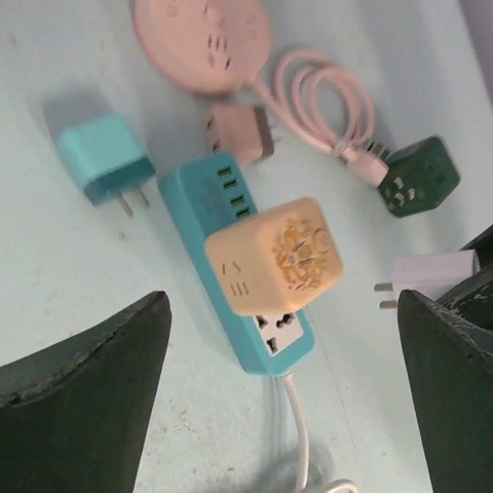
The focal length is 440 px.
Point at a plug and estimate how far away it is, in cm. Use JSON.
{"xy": [104, 156], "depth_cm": 26.3}
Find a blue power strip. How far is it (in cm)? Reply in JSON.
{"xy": [201, 189], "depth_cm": 29.3}
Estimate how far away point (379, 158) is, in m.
0.413
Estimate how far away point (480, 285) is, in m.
0.208
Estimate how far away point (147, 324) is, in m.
0.123
